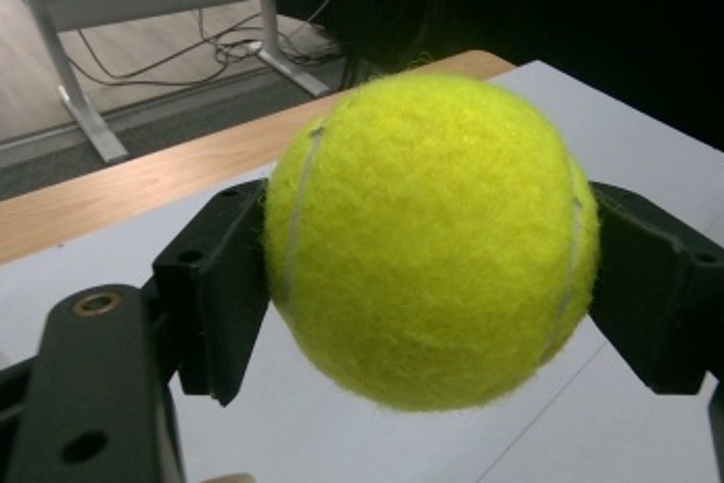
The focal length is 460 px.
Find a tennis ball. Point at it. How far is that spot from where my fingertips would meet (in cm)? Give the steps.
Where the fingertips would meet: pixel (413, 231), depth: about 10.8 cm
Tennis ball: pixel (432, 208), depth: about 5.9 cm
Forward = object depth - fingertip depth = 5.9 - 10.8 = -4.9 cm
Right of the fingertips: about 0.0 cm
Down from the fingertips: about -0.1 cm
Distance = sqrt(forward^2 + right^2 + down^2) = sqrt((-4.9)^2 + 0.0^2 + (-0.1)^2) = 4.9 cm
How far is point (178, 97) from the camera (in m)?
1.782
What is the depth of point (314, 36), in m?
2.311
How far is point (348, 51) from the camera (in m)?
2.086
